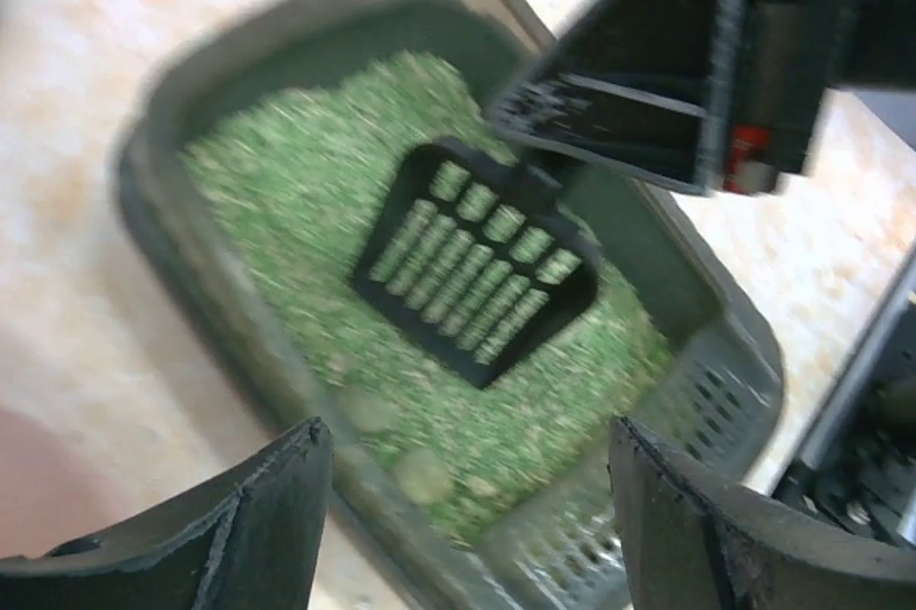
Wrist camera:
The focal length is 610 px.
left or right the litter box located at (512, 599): right
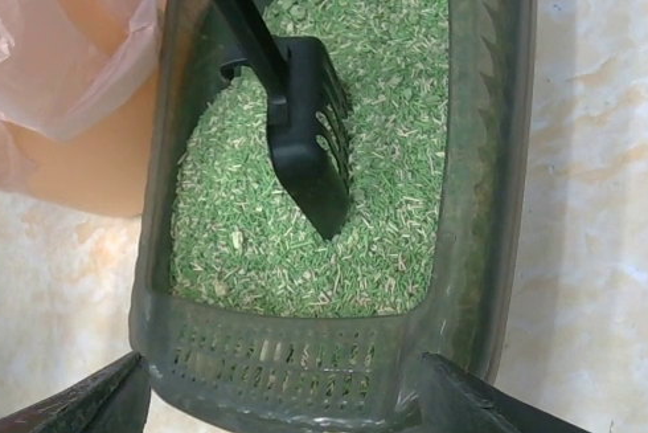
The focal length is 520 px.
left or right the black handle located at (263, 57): left
